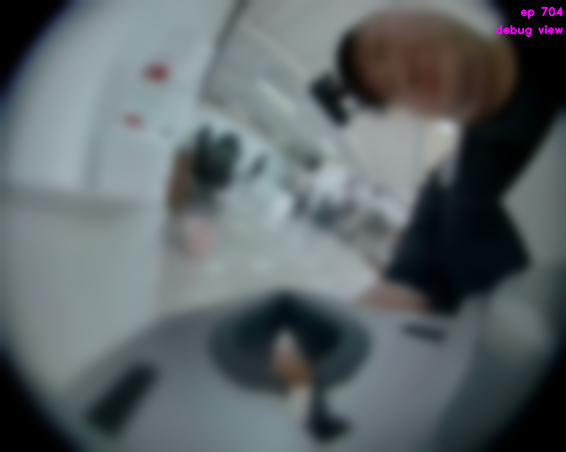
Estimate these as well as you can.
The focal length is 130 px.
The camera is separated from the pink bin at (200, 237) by 0.93 m.
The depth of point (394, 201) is 4.32 m.
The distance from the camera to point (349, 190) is 5.39 m.
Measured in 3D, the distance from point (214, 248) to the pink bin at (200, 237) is 0.35 m.
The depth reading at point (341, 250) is 3.52 m.
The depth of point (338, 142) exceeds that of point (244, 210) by 1.48 m.
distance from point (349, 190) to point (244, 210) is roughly 4.79 m
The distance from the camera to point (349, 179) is 5.47 m.
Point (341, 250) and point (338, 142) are 3.73 m apart.
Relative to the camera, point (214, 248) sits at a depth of 1.24 m.
